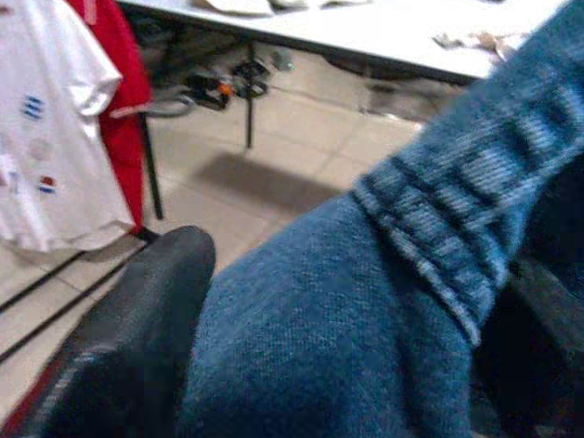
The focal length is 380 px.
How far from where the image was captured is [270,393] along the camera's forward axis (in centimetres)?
7.6

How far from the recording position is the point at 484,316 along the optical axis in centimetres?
7.8

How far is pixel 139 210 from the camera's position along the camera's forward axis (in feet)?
3.207

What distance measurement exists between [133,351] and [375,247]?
2.03 inches

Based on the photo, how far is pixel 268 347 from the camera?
79mm

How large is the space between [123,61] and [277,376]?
0.833 m

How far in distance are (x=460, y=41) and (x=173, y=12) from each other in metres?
0.551

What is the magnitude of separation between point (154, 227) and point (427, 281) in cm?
114.1

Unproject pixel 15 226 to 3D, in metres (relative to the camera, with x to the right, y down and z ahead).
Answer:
(-0.633, 0.018, 0.857)

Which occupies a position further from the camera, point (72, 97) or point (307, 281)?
point (72, 97)

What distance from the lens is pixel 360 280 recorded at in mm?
82

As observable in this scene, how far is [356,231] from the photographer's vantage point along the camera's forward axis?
0.085m

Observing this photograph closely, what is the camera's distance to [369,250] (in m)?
0.083

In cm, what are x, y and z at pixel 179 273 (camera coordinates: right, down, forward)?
(-2.3, 1.1, 7.8)

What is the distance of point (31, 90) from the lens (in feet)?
2.365

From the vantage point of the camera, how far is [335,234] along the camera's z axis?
0.087m

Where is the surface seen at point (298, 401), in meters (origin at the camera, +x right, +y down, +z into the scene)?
(0.001, 0.037, 0.075)

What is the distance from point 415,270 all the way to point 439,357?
0.057ft

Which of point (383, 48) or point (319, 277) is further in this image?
point (383, 48)

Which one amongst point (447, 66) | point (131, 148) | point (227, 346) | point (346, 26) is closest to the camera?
point (227, 346)

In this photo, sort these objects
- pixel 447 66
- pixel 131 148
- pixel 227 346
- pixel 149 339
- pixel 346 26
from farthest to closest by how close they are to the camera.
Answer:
1. pixel 131 148
2. pixel 346 26
3. pixel 447 66
4. pixel 227 346
5. pixel 149 339

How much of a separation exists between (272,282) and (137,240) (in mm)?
1088

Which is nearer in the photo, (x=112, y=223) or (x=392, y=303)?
(x=392, y=303)
